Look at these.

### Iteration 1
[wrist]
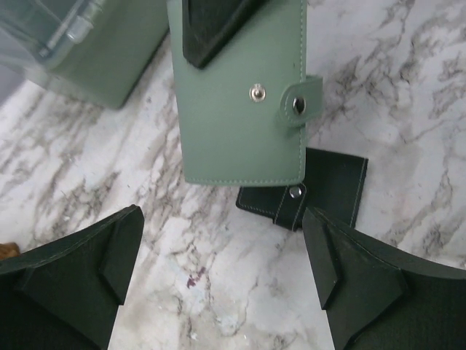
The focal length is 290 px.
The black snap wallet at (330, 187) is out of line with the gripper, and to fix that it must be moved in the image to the left.
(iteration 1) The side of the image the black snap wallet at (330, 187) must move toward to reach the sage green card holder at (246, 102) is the left.
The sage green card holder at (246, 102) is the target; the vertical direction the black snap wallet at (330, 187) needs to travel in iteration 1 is up.

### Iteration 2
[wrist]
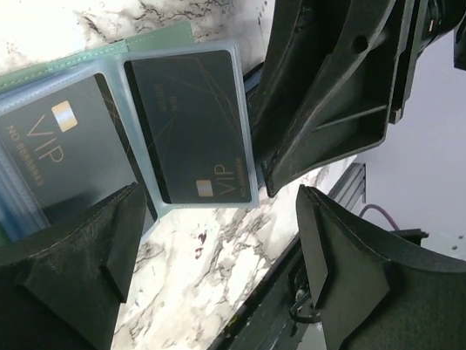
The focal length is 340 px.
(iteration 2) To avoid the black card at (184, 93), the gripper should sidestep right.
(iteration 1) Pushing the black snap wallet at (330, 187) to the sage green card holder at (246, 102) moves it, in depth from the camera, closer
